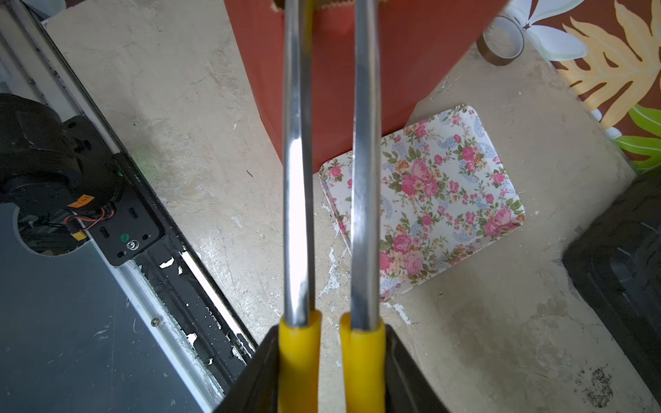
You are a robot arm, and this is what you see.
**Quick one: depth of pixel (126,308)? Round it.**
Estimated at 30 cm.

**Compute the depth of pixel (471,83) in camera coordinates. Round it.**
Around 42 cm.

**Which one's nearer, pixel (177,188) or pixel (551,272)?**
Pixel (177,188) is nearer the lens.

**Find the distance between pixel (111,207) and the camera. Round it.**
I'd say 30 cm.

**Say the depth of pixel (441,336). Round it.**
I'd estimate 35 cm.

